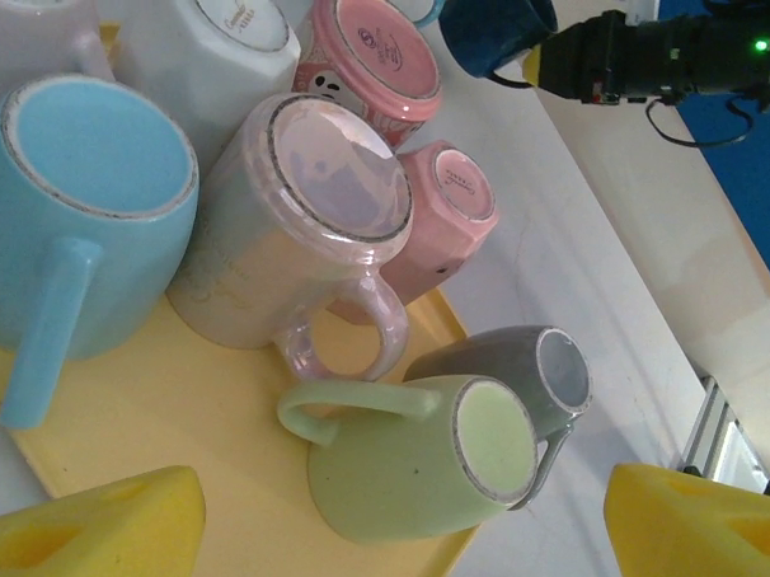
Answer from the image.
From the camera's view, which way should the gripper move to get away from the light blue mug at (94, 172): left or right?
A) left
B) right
B) right
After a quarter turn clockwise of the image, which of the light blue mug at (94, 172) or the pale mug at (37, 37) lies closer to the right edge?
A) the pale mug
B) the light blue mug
A) the pale mug
